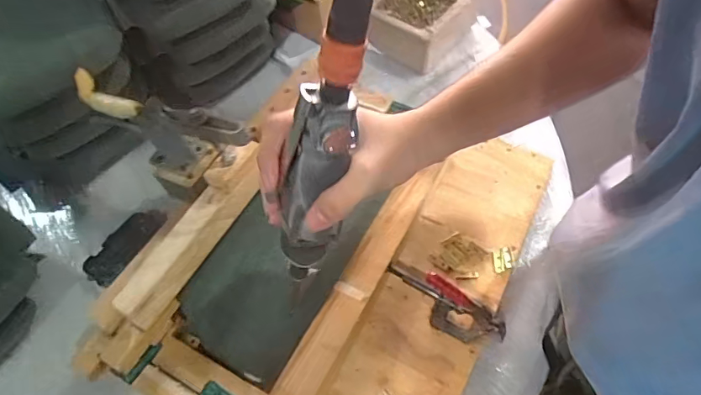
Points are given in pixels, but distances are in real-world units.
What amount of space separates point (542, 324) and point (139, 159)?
0.64m

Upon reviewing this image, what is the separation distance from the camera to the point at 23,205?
695 millimetres

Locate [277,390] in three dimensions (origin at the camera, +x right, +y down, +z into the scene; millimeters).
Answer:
(-76, 202, 490)

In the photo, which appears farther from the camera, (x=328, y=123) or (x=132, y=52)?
(x=132, y=52)

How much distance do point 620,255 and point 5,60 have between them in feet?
2.10

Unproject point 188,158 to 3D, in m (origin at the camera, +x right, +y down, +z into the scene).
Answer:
(-0.209, -0.050, 0.604)

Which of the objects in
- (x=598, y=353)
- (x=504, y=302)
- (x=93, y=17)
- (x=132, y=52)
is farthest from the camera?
(x=93, y=17)

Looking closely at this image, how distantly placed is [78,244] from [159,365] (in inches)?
11.13

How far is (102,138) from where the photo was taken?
2.309 feet

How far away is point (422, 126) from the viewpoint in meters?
0.37

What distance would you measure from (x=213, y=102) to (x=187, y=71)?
0.287ft

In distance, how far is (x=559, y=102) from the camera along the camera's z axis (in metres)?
0.40

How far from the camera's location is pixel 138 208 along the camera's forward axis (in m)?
0.71

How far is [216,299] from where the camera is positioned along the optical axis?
21.83 inches

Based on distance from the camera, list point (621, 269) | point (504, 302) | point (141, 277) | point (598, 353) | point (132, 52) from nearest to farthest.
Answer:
1. point (621, 269)
2. point (598, 353)
3. point (141, 277)
4. point (504, 302)
5. point (132, 52)

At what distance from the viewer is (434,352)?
1.826 feet

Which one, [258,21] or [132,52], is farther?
[258,21]

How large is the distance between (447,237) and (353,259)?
0.467 ft

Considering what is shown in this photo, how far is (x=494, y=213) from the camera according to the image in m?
0.65

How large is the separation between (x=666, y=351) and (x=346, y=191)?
0.789 ft

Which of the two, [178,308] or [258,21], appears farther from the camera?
[258,21]

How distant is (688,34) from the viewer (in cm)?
25.4

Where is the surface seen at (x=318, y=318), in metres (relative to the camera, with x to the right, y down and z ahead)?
(-0.036, 0.139, 0.538)
